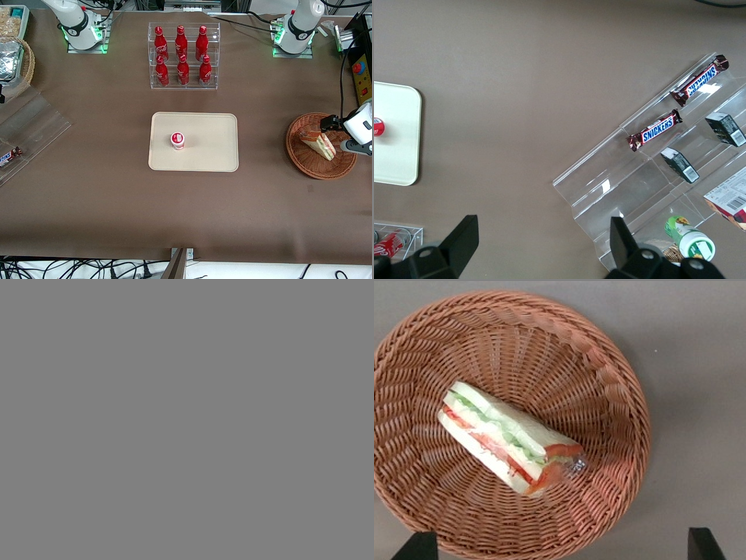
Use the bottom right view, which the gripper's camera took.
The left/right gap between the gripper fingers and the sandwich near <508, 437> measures 6.3 centimeters to the left.
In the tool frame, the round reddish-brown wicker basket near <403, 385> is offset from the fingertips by 17.8 centimeters to the left, 0.2 centimeters up and 27.1 centimeters forward.
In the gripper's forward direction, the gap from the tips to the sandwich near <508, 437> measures 22.2 centimeters.
